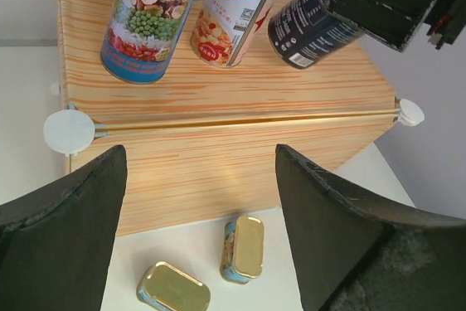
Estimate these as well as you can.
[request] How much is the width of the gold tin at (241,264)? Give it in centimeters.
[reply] 6.3 centimeters
